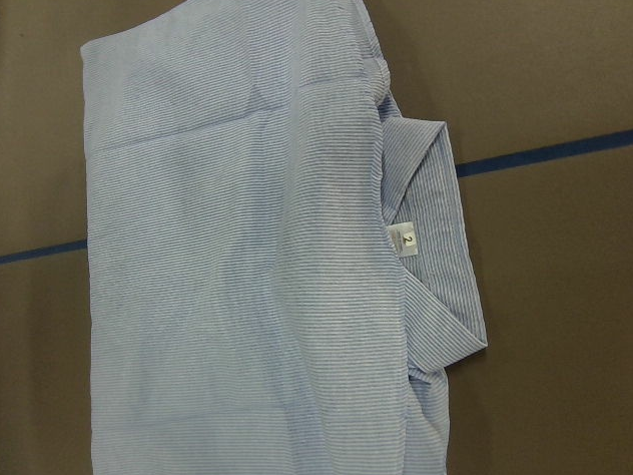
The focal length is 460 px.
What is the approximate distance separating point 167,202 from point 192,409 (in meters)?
0.193

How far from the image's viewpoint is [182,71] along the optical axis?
17.85 inches

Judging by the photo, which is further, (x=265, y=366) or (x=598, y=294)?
(x=265, y=366)

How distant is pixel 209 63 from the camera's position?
0.440m

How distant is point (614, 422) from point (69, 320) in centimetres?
50.2

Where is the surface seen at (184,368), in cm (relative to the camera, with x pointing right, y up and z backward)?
(-11.9, -11.8, -41.7)

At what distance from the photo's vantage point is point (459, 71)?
1.138 ft

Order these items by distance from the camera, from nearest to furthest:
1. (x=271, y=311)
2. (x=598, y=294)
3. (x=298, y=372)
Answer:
1. (x=598, y=294)
2. (x=298, y=372)
3. (x=271, y=311)

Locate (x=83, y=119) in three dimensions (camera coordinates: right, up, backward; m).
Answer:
(-0.263, 0.133, -0.522)

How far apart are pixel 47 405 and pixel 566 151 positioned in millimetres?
557

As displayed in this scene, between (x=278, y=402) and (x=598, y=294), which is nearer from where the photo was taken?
(x=598, y=294)

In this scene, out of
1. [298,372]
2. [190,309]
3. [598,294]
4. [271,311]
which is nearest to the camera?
[598,294]

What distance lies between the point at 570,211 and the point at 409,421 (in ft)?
0.587

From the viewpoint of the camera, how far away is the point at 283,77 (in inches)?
15.72

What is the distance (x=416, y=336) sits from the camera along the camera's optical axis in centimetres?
33.3

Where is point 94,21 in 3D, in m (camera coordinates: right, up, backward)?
(-0.255, 0.249, -0.531)

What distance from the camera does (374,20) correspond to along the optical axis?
0.378 metres

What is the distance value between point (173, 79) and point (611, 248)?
1.319 feet

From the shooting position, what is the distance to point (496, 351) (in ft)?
1.058

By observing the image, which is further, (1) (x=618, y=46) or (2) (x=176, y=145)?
(2) (x=176, y=145)

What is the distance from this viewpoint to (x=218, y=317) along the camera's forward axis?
16.18 inches

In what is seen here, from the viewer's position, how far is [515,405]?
31.4cm

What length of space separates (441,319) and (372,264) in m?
0.062
